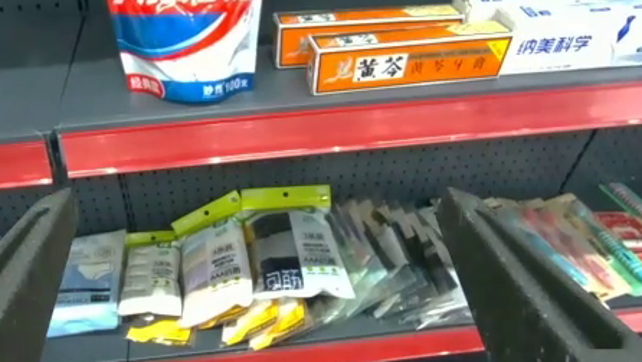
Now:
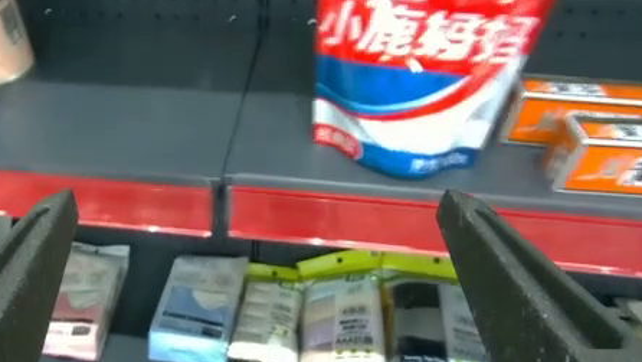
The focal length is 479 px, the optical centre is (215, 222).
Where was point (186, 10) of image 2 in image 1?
[9, 2]
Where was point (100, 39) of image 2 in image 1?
out of view
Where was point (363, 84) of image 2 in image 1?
[150, 32]
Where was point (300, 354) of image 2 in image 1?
[183, 298]
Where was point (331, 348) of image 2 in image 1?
[207, 284]
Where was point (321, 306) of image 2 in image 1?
[195, 254]
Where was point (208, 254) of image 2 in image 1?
[90, 233]
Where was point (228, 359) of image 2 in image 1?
[120, 318]
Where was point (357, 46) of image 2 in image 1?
[138, 2]
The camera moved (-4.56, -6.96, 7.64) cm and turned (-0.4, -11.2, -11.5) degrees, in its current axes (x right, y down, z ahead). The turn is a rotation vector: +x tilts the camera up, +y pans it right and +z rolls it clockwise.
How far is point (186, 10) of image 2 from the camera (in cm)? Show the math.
Match in image 1: (9, 2)
Lens distortion: small
Corrected for the turn = (9, 2) rotated by (0.4, 11.2, 11.5) degrees = (156, -16)
Shift in x = 156 - 186 = -30 px
Pixels from centre = 156 - 215 = -59 px
Depth = (focal length * move right - pixels from centre * move ahead) / shift = (479 * (-4.56) - (-59) * 7.64) / (-30) = (-2184.24 - (-450.76)) / (-30) = -1733.48 / (-30) = 57.8 cm
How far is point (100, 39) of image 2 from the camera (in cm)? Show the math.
Match in image 1: out of view, so can't triangulate
Estimated depth ≈ 56.5 cm
